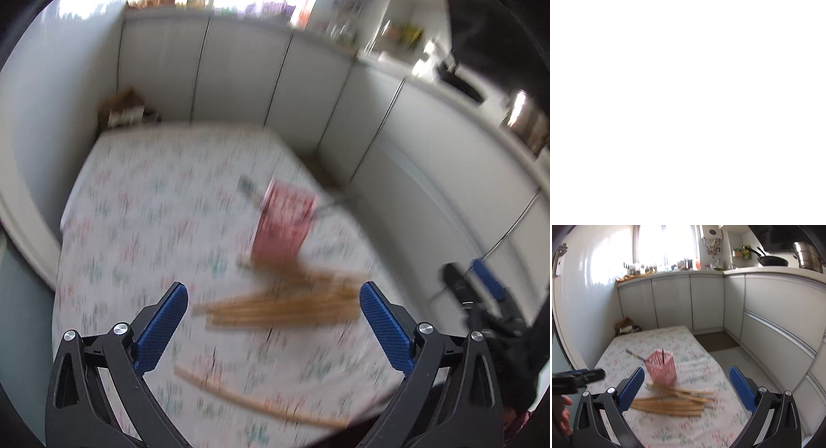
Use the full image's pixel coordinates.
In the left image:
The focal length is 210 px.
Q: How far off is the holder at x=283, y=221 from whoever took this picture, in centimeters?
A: 27.3 cm
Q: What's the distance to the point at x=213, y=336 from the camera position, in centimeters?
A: 23.6 cm
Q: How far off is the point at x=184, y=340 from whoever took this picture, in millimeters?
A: 220 mm
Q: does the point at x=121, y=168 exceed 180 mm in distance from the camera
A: yep
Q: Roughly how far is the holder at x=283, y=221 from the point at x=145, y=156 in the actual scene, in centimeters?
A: 40.2 cm
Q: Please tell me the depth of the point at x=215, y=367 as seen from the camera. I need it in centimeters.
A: 20.8 cm
